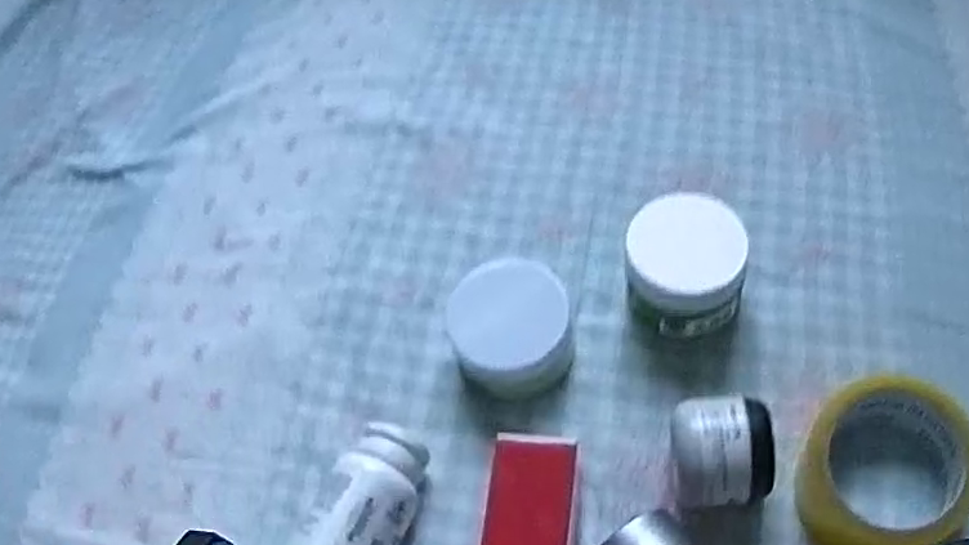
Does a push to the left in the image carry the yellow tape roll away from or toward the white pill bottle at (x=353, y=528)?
toward
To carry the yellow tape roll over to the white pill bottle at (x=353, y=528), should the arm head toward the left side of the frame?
yes
